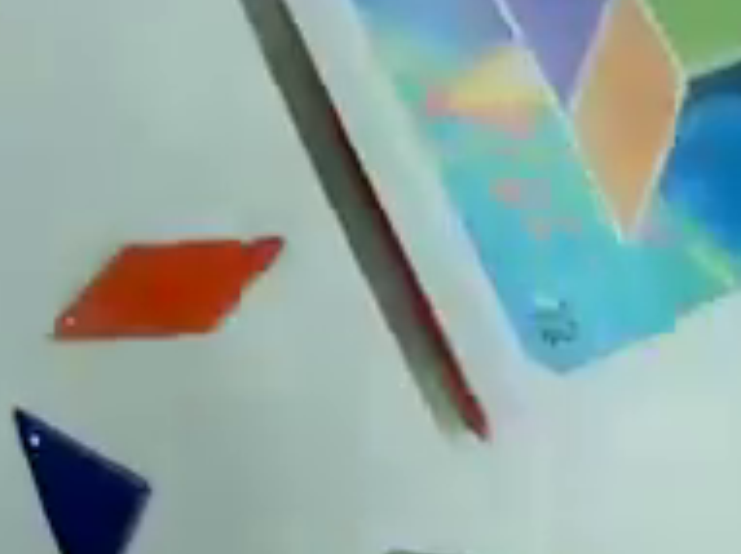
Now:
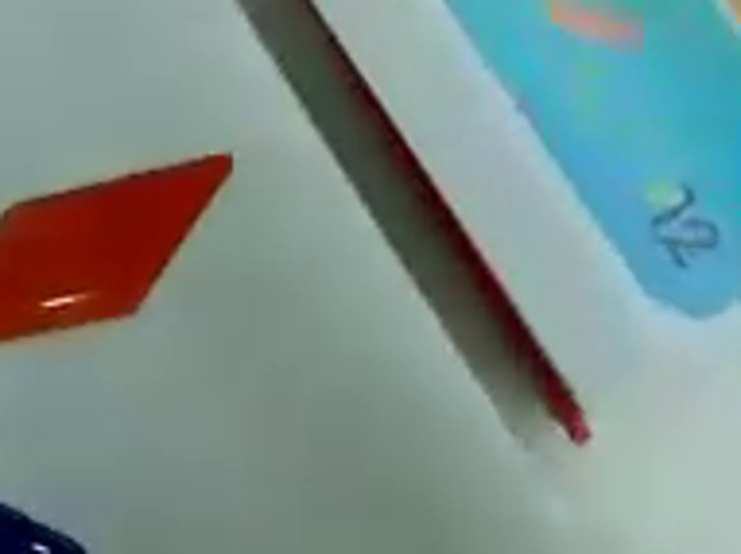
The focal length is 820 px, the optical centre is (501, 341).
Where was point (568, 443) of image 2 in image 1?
[476, 442]
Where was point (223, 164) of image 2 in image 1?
[277, 243]
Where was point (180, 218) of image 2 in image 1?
[246, 275]
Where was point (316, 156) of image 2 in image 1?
[339, 246]
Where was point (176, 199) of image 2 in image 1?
[244, 262]
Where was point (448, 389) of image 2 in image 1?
[405, 403]
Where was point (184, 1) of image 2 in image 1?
[259, 125]
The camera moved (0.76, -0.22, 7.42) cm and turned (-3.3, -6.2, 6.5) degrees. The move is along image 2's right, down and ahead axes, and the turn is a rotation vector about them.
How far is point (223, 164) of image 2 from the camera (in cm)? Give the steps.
In image 1: (277, 243)
Lens distortion: too large to triangulate
Depth by eye ≈ 12.1 cm
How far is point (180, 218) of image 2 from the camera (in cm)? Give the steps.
In image 1: (246, 275)
Lens distortion: too large to triangulate
Depth by eye ≈ 12.1 cm
